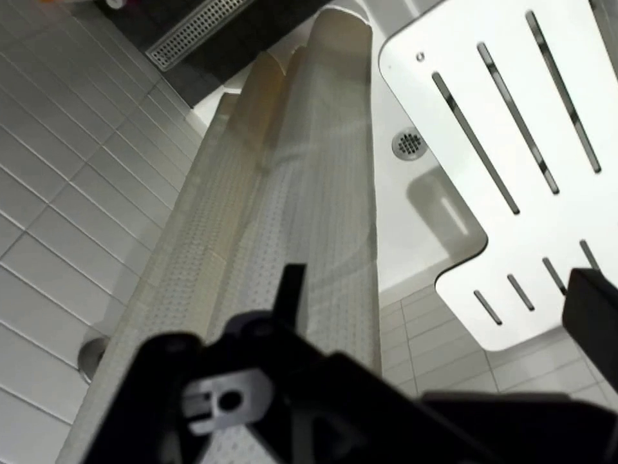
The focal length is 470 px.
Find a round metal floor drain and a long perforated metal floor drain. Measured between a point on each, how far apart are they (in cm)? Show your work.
Round metal floor drain: at (409, 147), depth ≈ 149.8 cm
Long perforated metal floor drain: at (214, 20), depth ≈ 122.2 cm
Offset across the image ≈ 60.6 cm
Depth offset = 149.8 - 122.2 = 27.6 cm
Distance = sqrt(offset across the image^2 + depth offset^2) = sqrt(60.6^2 + 27.6^2) = 66.6 cm
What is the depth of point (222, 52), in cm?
127.2
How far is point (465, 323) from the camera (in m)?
1.222
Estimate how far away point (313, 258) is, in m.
0.412
